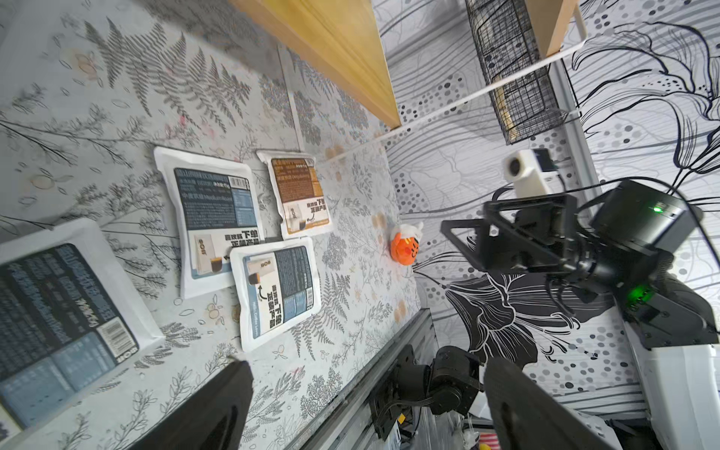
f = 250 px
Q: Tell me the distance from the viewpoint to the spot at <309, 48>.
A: Depth: 6.9 in.
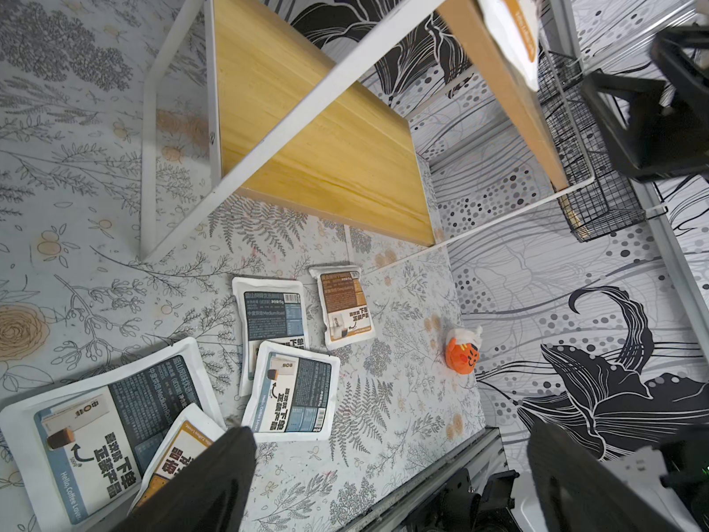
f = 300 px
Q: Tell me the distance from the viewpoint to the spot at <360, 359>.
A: Depth: 18.8 in.
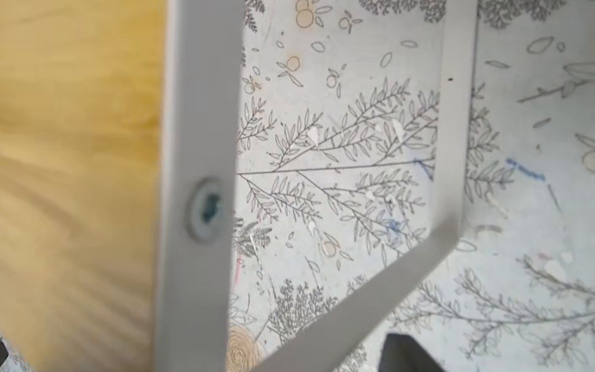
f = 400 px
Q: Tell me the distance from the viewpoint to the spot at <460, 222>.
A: Depth: 7.5 in.
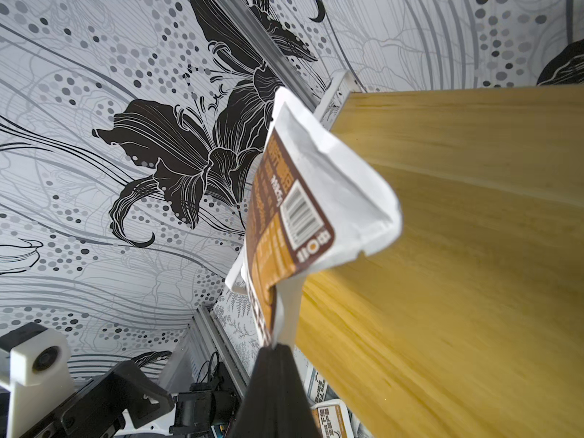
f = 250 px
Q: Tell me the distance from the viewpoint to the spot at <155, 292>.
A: Depth: 28.2 in.
